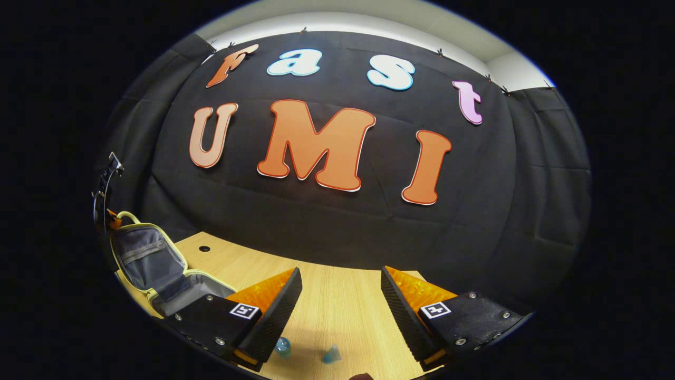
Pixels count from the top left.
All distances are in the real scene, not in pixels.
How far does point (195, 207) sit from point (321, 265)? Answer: 642 millimeters
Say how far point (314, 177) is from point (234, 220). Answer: 388 millimeters
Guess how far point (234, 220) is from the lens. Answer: 582 millimeters
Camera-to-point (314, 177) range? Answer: 546 millimeters
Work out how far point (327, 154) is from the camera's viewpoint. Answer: 523 millimeters
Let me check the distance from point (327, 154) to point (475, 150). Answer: 623 millimeters
